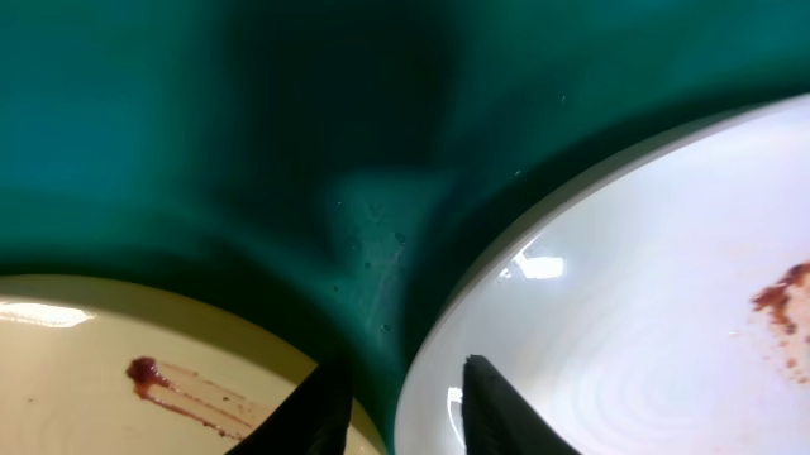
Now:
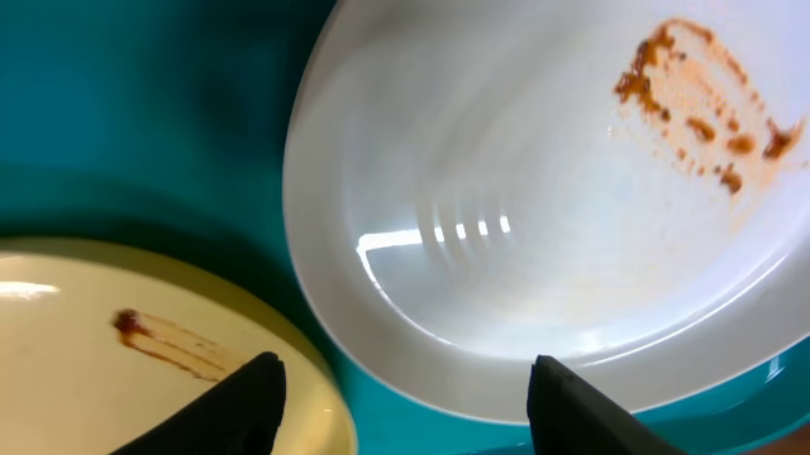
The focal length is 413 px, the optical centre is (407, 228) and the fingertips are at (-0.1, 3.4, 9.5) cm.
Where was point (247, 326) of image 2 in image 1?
[284, 387]
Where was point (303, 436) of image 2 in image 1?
out of view
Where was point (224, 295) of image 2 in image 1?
[255, 345]
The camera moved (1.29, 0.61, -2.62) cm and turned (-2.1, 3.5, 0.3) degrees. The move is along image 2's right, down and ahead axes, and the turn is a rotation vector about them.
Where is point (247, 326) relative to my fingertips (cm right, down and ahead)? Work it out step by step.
In image 1: (284, 387)
Lens distortion: small
With the camera's turn undone = (284, 387) rotated by (2.1, -3.5, -0.3) degrees = (259, 374)
Parallax in y = 374 - 326 = 48 px
Pixels from centre = 374 - 228 = 146 px
Depth = (focal length * move down - pixels from centre * move ahead) / parallax = (413 * 0.61 - 146 * (-2.62)) / 48 = (251.93 - (-382.52)) / 48 = 634.45 / 48 = 13.2 cm
Right of the camera = (x - centre x) * depth / focal length = (247 - 407) * 13.2 / 413 = -5.1 cm
Down from the camera = (y - centre y) * depth / focal length = (326 - 228) * 13.2 / 413 = 3.1 cm
From the fingertips = (right, down, depth) - fingertips = (-5.1, 3.1, 13.2) - (-0.1, 3.4, 9.5) = (-5.0, -0.3, 3.7) cm
Between the fingers? no
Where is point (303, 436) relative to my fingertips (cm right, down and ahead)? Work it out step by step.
In image 1: out of view, so can't triangulate
Depth by eye ≈ 19.0 cm
Right of the camera ≈ -4.9 cm
Down from the camera ≈ 9.7 cm
From the fingertips = (right, down, depth) - fingertips = (-4.9, 9.7, 19.0) - (-0.1, 3.4, 9.5) = (-4.8, 6.3, 9.5) cm
Between the fingers? no
